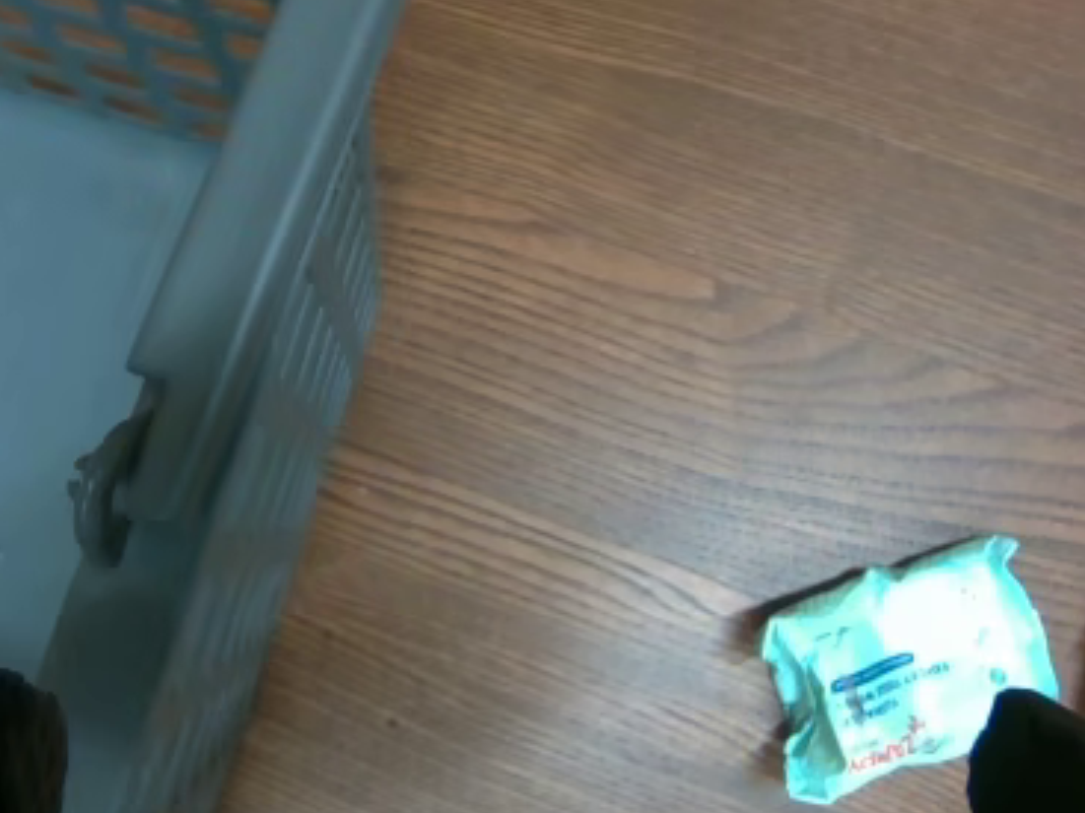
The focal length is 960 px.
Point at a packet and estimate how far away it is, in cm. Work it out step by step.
Pixel: (897, 654)
Edges: (784, 706), (1038, 627)
Size in pixels = sqrt((1038 - 784)^2 + (706 - 627)^2) = 266 px
Actual size ≈ 10.3 cm
Depth = focal length * actual size / size in pixels = 960 * 10.3 / 266 = 37.2 cm
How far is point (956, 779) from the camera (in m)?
0.382
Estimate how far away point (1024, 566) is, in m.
0.396
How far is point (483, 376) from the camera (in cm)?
41.1
